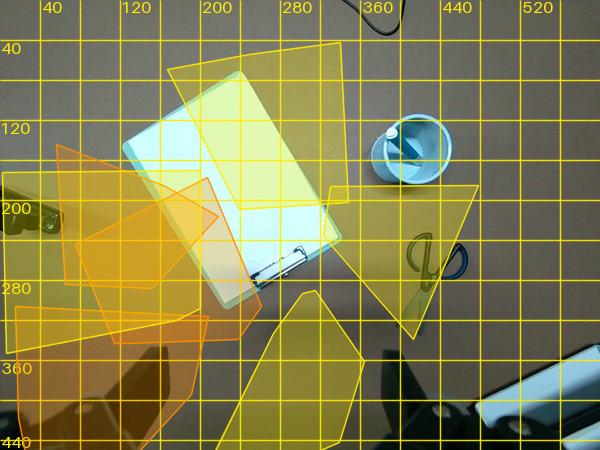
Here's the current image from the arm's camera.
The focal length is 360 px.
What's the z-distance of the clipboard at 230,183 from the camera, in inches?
22.3
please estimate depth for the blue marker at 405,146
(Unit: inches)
19.6
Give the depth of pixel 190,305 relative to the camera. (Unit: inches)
22.9
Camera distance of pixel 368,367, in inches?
23.1
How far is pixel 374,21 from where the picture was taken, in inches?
21.7
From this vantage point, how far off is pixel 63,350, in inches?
23.2
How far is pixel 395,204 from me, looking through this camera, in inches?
22.4
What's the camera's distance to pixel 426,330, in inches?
22.9
